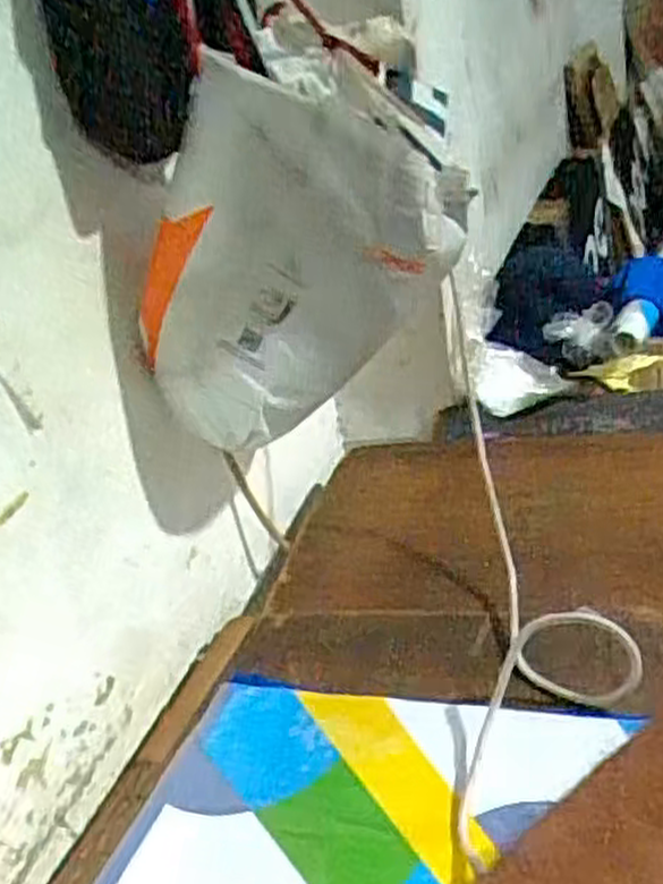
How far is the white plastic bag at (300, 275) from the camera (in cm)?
74.8
